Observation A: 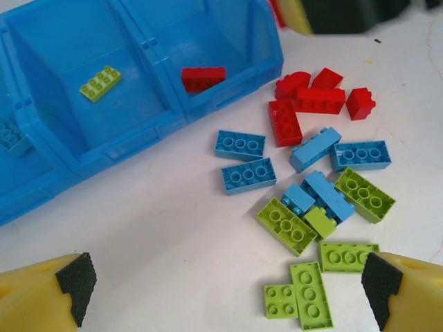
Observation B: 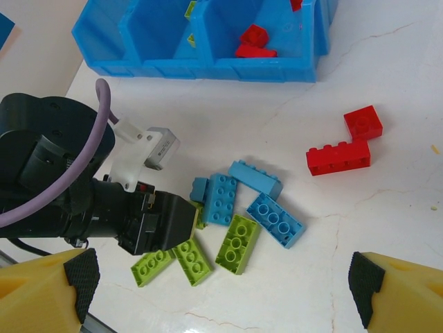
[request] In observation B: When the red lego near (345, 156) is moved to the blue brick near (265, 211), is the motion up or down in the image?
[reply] down
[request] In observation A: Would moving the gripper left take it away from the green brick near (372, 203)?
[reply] yep
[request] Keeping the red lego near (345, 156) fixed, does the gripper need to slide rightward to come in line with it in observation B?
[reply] yep
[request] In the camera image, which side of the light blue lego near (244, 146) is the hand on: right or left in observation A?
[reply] left
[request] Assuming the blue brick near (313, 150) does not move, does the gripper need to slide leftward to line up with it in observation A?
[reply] nope
